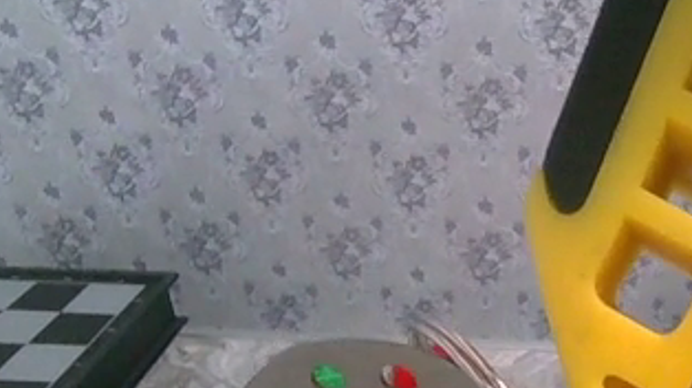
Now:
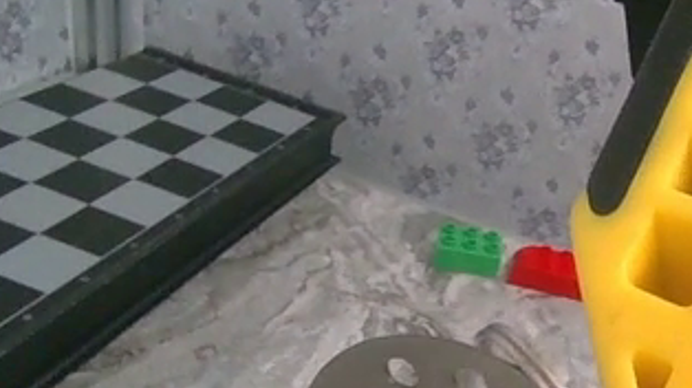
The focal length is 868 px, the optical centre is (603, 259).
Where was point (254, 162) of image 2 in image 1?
[83, 355]
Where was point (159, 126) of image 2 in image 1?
out of view
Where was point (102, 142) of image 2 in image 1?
out of view
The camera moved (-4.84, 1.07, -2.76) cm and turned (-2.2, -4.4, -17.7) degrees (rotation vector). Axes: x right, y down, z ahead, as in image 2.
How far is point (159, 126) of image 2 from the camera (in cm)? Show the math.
In image 1: out of view, so can't triangulate
Depth by eye ≈ 61.5 cm
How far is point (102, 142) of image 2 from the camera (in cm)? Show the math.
In image 1: out of view, so can't triangulate
Depth by eye ≈ 57.9 cm
